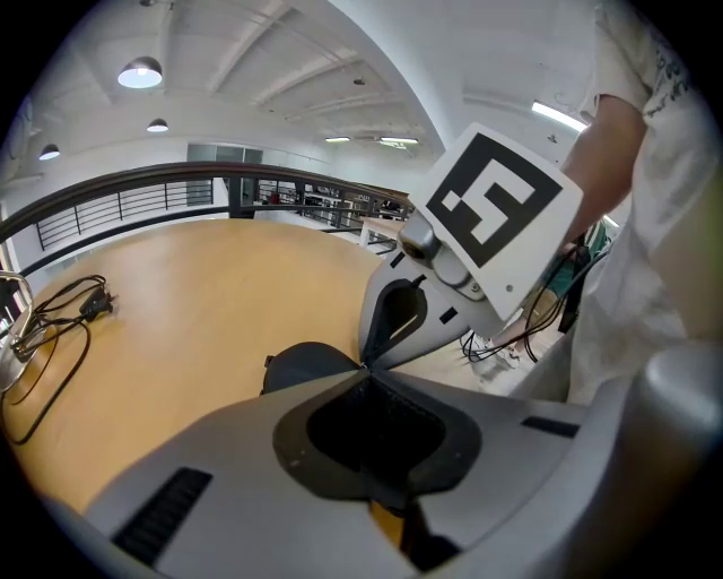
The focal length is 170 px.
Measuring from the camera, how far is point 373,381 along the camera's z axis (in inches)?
3.84

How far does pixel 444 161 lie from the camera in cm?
7.9

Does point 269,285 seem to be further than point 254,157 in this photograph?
No

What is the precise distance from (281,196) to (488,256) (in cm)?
558.3

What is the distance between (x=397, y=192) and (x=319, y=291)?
248.35 inches

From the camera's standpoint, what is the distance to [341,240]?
609 millimetres

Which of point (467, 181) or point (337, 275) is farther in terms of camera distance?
point (337, 275)

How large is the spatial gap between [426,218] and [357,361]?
16.4cm

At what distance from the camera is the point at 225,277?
25.2 cm

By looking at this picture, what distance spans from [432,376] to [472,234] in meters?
0.183

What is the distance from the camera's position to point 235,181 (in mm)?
657

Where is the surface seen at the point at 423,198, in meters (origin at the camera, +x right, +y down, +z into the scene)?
(0.036, -0.055, 0.094)

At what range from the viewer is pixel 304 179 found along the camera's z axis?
96.5 centimetres

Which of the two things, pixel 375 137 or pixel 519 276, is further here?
pixel 375 137

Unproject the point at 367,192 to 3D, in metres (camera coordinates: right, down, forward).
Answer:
(0.034, -0.905, 1.483)

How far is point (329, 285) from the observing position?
1.037 feet

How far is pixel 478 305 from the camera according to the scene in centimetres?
9.4
